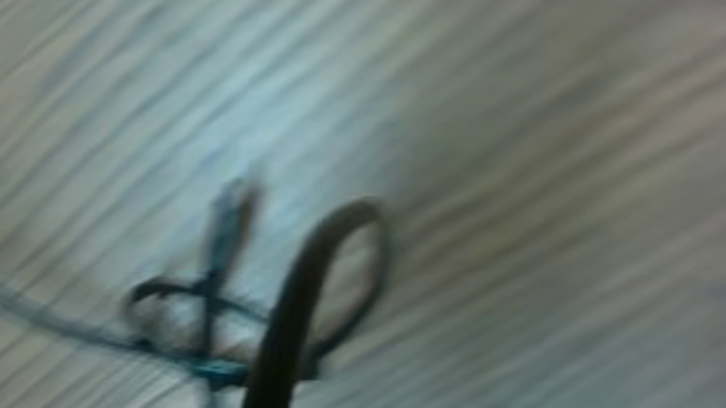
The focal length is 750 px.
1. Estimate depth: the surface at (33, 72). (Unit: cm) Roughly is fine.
Approx. 26 cm
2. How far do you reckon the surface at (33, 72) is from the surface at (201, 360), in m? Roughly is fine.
Approx. 0.12 m
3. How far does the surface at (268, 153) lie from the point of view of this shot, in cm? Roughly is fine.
Approx. 26 cm
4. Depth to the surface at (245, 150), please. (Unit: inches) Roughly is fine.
Approx. 10 in
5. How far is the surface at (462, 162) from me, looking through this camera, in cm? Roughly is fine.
Approx. 26 cm
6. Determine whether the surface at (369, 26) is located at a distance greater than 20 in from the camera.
No
